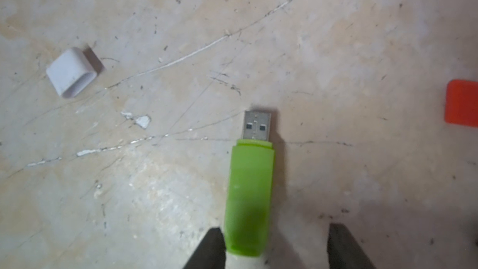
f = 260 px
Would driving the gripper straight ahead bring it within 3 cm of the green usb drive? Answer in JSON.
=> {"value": true}
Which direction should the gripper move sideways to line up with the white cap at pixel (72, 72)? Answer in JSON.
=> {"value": "left"}
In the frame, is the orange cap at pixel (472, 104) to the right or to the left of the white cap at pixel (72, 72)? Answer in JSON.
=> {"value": "right"}
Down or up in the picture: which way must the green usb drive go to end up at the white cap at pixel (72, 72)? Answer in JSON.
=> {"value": "up"}
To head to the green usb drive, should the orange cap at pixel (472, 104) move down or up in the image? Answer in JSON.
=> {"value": "down"}
